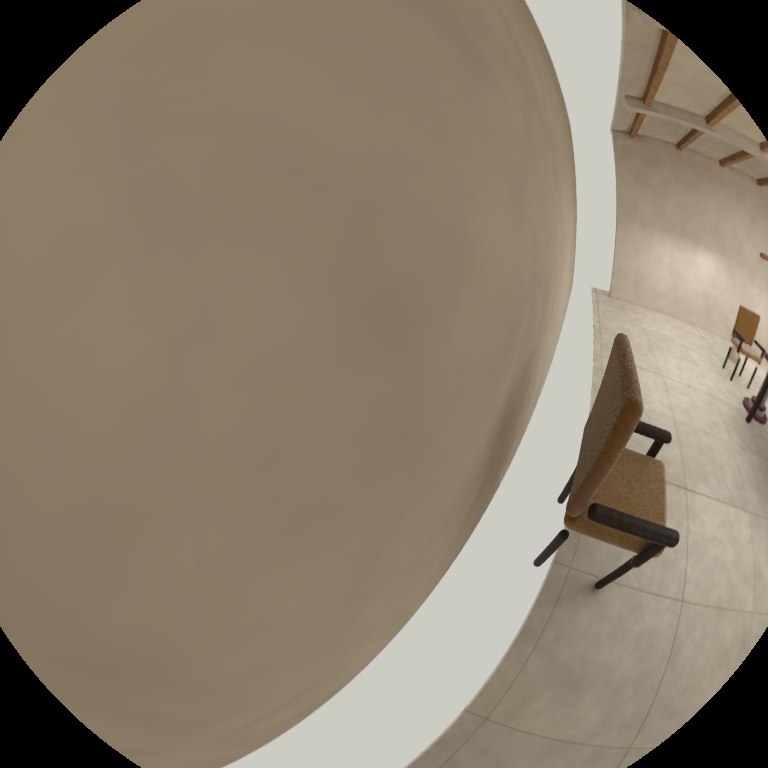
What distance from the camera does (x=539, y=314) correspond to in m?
0.86

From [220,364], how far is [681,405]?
3.20 metres

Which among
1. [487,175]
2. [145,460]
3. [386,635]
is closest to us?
[145,460]

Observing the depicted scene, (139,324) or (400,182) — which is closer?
(139,324)

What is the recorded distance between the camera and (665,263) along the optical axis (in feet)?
9.16

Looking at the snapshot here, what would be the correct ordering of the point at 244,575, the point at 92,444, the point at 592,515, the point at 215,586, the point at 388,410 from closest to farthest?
the point at 92,444 → the point at 215,586 → the point at 244,575 → the point at 388,410 → the point at 592,515

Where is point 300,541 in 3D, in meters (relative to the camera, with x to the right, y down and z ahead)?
(-0.070, 0.131, 0.195)

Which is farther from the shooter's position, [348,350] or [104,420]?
[348,350]

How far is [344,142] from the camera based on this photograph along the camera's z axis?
12.1 cm

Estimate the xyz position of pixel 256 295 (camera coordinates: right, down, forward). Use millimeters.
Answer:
(-63, -43, 120)

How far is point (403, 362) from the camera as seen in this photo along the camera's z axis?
0.24 m

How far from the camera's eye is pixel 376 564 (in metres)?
0.34

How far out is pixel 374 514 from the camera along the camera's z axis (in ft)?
0.92

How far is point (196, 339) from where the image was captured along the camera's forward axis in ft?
0.34

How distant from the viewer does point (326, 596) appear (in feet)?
0.84

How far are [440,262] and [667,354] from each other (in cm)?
411.0

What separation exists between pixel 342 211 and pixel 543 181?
2.894 ft

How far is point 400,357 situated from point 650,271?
20.304 ft

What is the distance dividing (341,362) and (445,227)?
172 millimetres

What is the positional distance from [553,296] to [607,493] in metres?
1.01

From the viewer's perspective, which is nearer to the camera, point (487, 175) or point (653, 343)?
point (487, 175)

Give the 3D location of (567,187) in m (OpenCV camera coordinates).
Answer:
(1.494, -1.600, 1.461)

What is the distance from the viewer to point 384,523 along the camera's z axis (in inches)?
12.18
